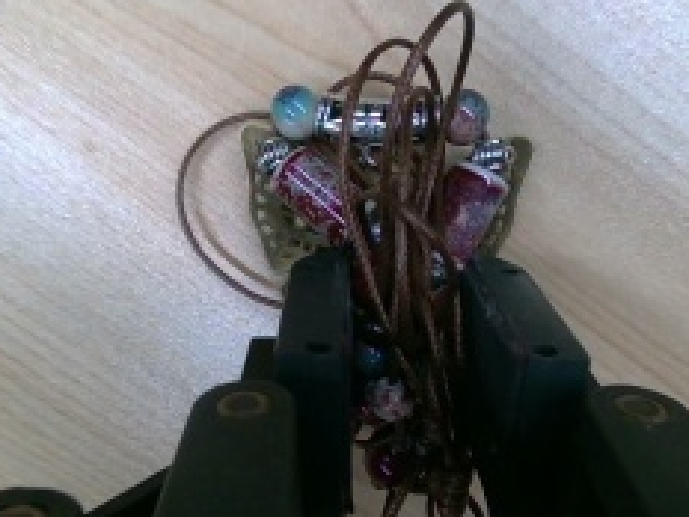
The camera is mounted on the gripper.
closest to cam between the surface at x=420, y=194 and the surface at x=651, y=93?
Answer:
Closer: the surface at x=420, y=194
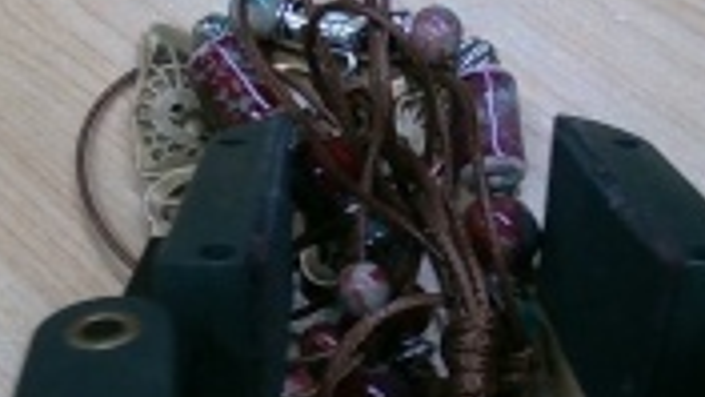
closest to cam between the surface at x=646, y=166 and the surface at x=466, y=94?
Answer:
Closer: the surface at x=646, y=166
